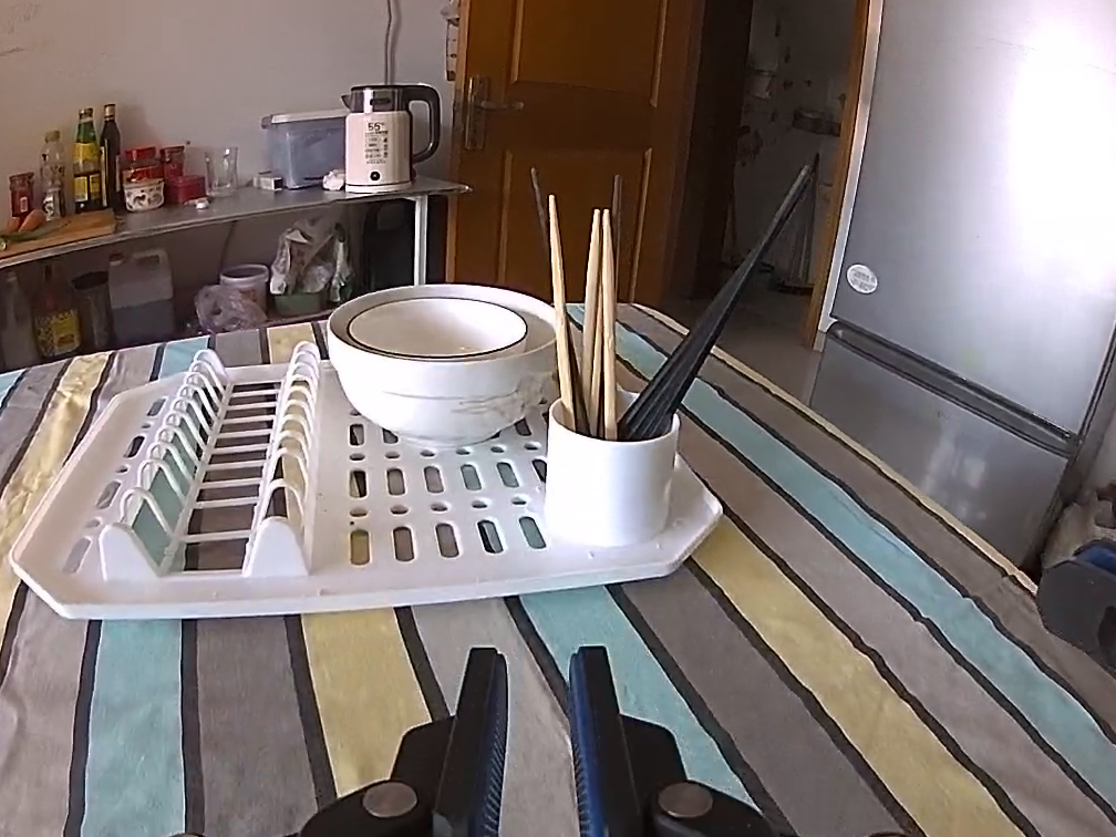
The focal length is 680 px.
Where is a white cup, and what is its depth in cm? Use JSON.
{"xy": [605, 488], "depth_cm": 33.6}
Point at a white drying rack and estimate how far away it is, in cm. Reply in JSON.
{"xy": [217, 488], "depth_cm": 37.9}
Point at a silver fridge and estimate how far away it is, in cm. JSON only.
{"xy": [1023, 123], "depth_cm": 68.4}
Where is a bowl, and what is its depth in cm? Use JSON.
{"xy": [426, 399], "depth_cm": 38.5}
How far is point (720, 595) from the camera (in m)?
0.343
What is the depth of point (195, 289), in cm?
151.7
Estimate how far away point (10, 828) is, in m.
0.177
